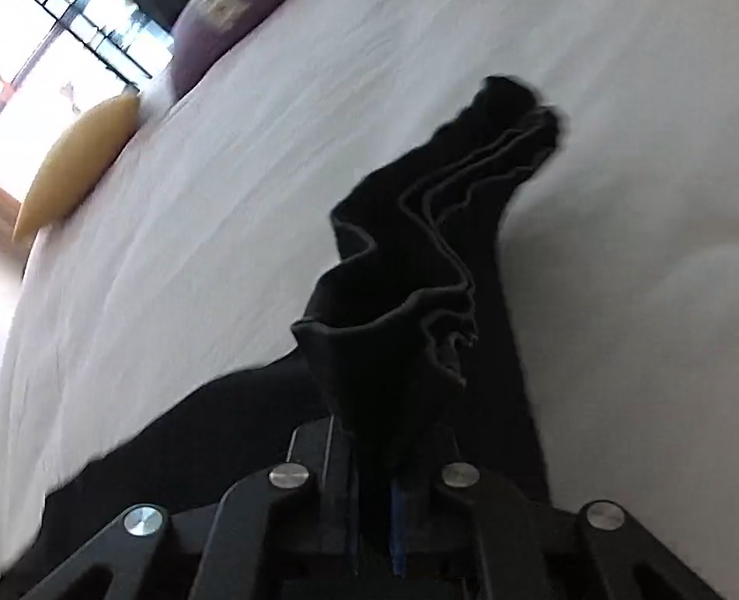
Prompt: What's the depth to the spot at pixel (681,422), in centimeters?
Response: Approx. 15.7 centimeters.

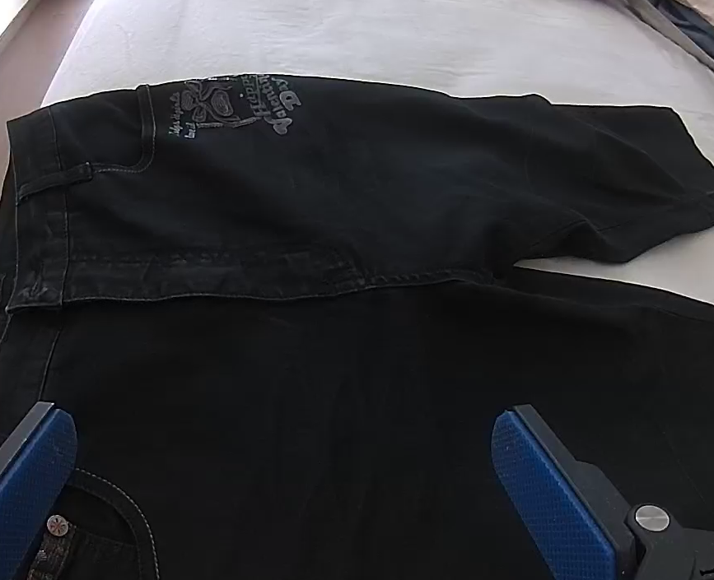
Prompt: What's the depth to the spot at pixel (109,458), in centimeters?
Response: Approx. 23.4 centimeters.

